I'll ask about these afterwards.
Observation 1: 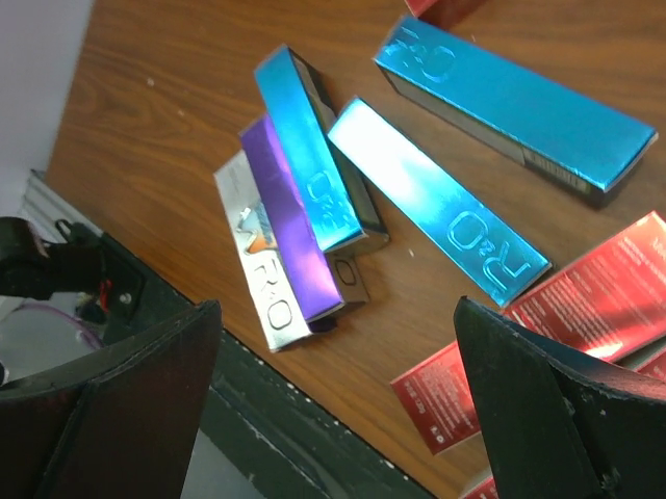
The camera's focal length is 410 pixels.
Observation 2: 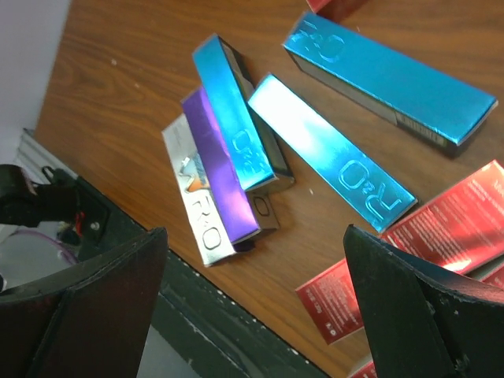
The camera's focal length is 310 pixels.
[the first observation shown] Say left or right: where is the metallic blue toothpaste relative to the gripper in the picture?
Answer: Right
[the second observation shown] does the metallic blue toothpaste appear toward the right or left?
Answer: Right
